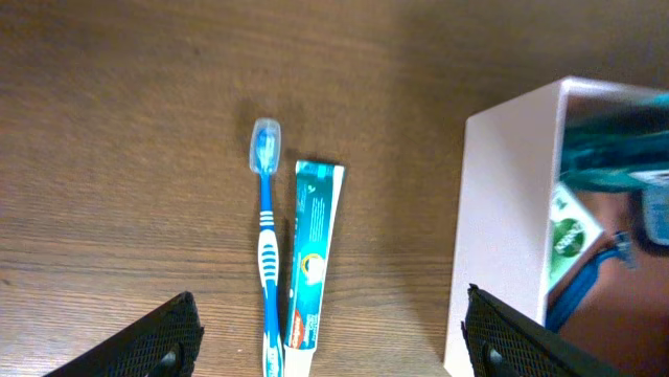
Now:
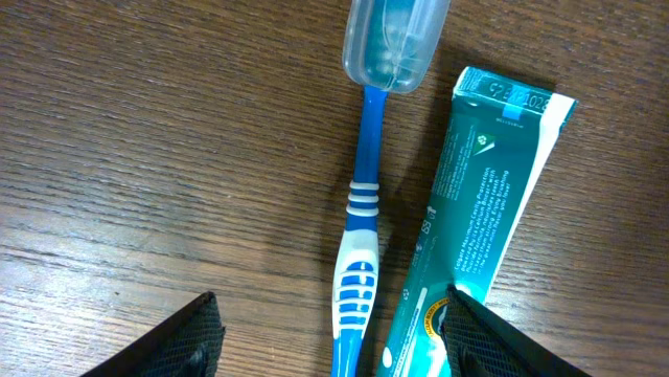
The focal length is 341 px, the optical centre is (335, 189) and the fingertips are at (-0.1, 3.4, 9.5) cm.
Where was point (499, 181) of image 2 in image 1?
[319, 203]
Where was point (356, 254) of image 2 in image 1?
[266, 241]
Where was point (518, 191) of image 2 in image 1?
[328, 206]
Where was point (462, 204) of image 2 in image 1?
[305, 213]
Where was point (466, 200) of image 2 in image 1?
[306, 211]
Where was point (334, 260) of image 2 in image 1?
[256, 246]
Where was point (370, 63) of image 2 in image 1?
[255, 164]
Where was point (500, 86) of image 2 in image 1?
[313, 166]
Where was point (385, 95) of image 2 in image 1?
[268, 176]
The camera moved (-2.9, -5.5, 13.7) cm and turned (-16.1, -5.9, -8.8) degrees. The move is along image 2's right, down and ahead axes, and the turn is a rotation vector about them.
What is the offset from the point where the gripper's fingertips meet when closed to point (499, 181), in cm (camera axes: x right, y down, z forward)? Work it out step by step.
Match in image 1: (319, 203)
Lens distortion: small
Without the rotation = (319, 203) rotated by (16.1, 5.9, 8.8) degrees = (360, 106)
Disparity in x = 360 - 499 = -139 px
Pixels from centre = 360 - 335 = 25 px
Depth = (focal length × move right - pixels from centre × move ahead) / disparity = (341 × (-2.9) - 25 × 13.7) / (-139) = (-988.9 - 342.5) / (-139) = -1331.4 / (-139) = 9.6 cm
Right of the camera = (x - centre x) × depth / focal length = (499 - 335) × 9.6 / 341 = 4.6 cm
Down from the camera = (y - centre y) × depth / focal length = (181 - 189) × 9.6 / 341 = -0.2 cm
Offset = (right, down, depth) - fingertips = (4.6, -0.2, 9.6) - (-0.1, 3.4, 9.5) = (4.7, -3.6, 0.1) cm
If I closed now, would that point be between the fingertips? no
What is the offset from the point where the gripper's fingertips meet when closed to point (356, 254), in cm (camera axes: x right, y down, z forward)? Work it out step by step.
Match in image 1: (266, 241)
Lens distortion: small
Without the rotation = (266, 241) rotated by (16.1, 5.9, 8.8) degrees = (302, 136)
Disparity in y = 136 - 254 = -118 px
Pixels from centre = 136 - 189 = -53 px
Depth = (focal length × move down - pixels from centre × move ahead) / disparity = (341 × (-5.5) - (-53) × 13.7) / (-118) = (-1875.5 - (-726.1)) / (-118) = -1149.4 / (-118) = 9.7 cm
Right of the camera = (x - centre x) × depth / focal length = (356 - 335) × 9.7 / 341 = 0.6 cm
Down from the camera = (y - centre y) × depth / focal length = (254 - 189) × 9.7 / 341 = 1.8 cm
Offset = (right, down, depth) - fingertips = (0.6, 1.8, 9.7) - (-0.1, 3.4, 9.5) = (0.7, -1.6, 0.2) cm
If I closed now, would that point be between the fingertips? maybe
